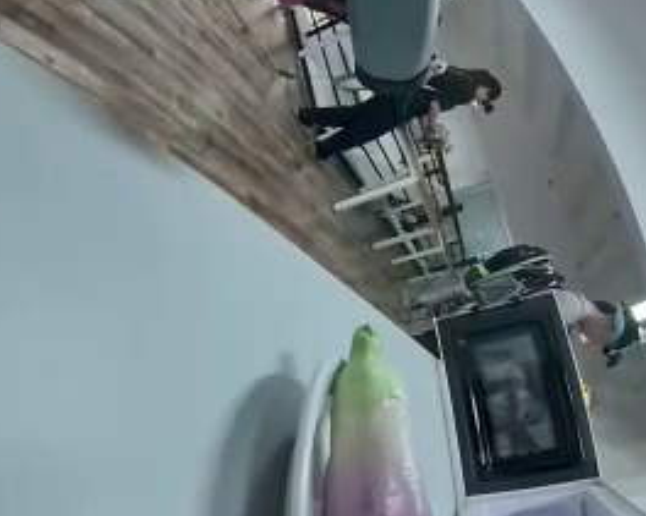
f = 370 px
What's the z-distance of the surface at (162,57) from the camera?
The surface at (162,57) sits about 151.4 centimetres away.
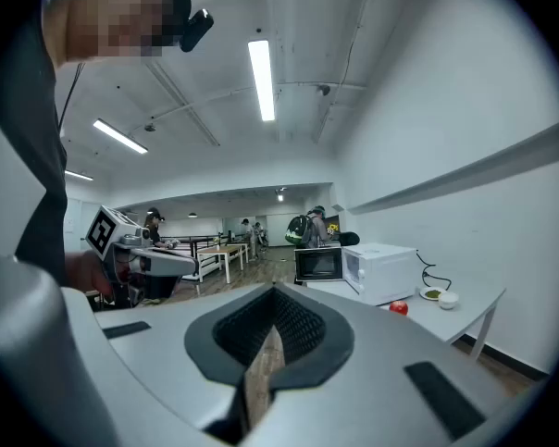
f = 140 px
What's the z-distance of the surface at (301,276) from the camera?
The surface at (301,276) sits about 104.8 centimetres away.
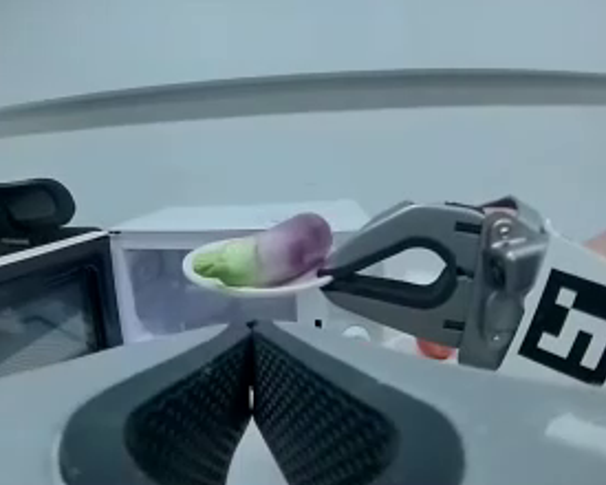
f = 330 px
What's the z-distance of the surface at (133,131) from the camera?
The surface at (133,131) sits about 147.3 centimetres away.
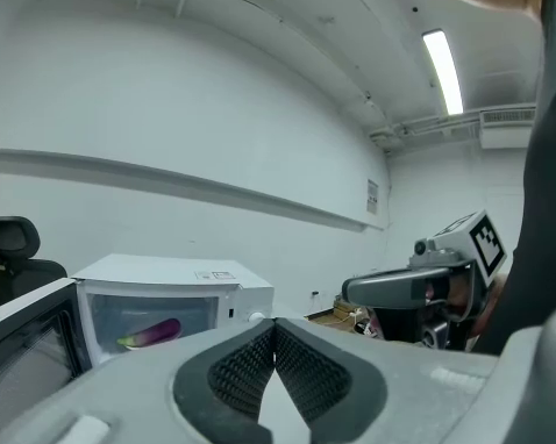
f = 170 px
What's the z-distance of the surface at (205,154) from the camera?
The surface at (205,154) sits about 126.0 centimetres away.
